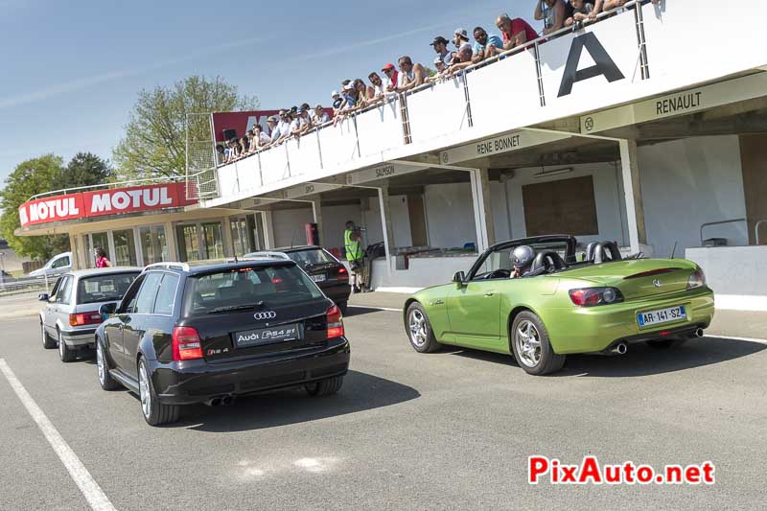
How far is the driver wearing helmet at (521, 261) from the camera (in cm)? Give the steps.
Edge pixels: (520, 245), (520, 276)
Actual span ≈ 35.1 cm
Span in the image = 276 − 245 = 31 px
Focal length ≈ 770 px
Distance from the camera = focal length × actual span ÷ span in the image = 770 × 35.1 ÷ 31 = 871.8 cm
